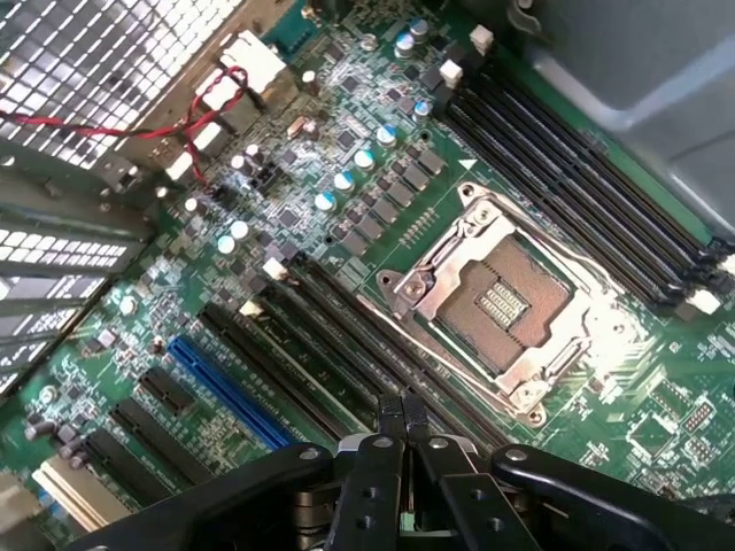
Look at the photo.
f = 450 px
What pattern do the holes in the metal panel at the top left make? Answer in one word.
Grid
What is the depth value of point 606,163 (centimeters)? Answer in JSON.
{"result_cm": 20.5}
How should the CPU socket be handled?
Gently, without touching its contacts.
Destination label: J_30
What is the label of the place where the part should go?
The part should go to J_30.
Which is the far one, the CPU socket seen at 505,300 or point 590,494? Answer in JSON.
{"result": "CPU socket seen at 505,300"}
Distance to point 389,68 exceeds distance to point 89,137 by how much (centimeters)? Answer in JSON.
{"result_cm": 4.7}
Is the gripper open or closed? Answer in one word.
Closed
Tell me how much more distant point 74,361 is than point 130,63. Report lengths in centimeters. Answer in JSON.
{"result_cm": 6.2}
